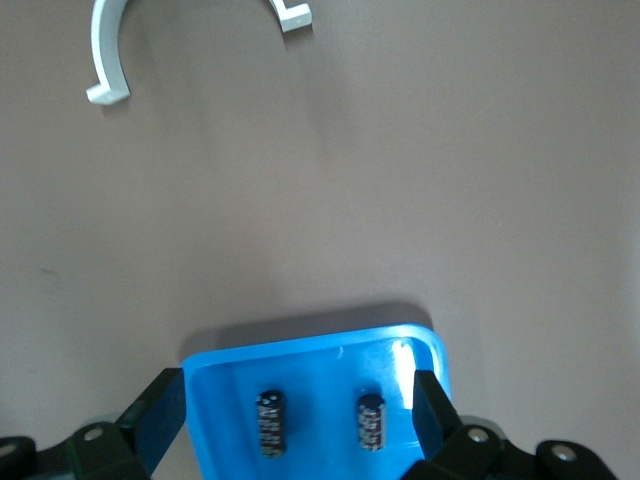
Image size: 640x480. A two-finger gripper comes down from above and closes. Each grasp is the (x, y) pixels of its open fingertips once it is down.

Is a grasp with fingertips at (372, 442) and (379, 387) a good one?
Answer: Yes

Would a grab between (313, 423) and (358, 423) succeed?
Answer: No

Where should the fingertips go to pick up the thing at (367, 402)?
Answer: [[347, 415], [393, 415]]

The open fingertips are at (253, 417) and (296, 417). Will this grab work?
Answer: Yes

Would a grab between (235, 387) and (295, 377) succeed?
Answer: No

